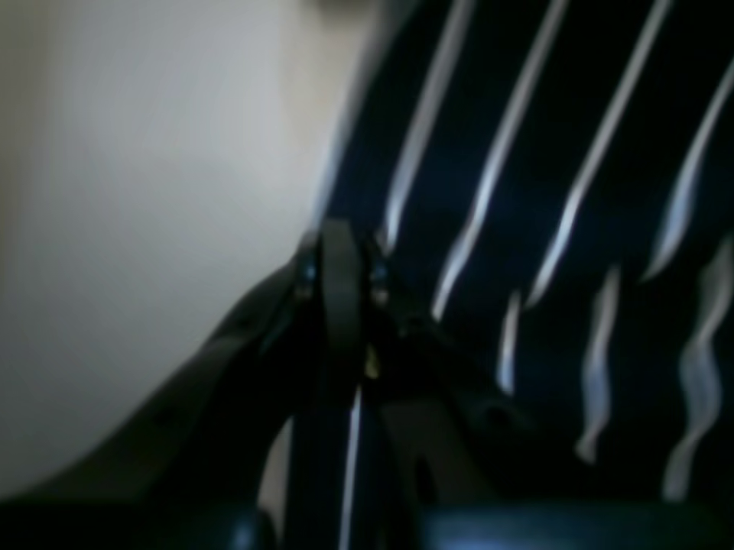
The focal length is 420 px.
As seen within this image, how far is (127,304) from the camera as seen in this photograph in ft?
0.582

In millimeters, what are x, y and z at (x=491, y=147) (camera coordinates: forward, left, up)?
(148, -43, 44)

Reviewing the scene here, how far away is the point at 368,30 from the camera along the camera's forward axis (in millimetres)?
145

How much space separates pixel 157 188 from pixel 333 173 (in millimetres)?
79

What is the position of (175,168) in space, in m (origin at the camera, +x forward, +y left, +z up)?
(0.167, 0.080, 0.044)

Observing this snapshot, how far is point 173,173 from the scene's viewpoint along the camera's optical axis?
16.7cm

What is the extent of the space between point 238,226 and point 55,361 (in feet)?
0.400

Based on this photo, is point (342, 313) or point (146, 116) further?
point (146, 116)

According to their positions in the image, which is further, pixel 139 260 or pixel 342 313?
pixel 139 260

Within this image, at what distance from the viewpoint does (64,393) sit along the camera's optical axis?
7.46 inches

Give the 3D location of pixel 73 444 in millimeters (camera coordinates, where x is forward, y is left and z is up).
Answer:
(188, 142, -82)

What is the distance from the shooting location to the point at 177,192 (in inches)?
6.59

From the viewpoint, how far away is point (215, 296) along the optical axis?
0.542ft

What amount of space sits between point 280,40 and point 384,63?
0.042 metres

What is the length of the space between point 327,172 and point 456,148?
0.045 meters

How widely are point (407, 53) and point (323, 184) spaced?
5.2 centimetres

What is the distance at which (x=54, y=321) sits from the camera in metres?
0.190

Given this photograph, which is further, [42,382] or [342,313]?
[42,382]

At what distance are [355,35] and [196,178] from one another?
0.267 ft

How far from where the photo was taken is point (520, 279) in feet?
0.492

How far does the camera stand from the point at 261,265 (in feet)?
0.522
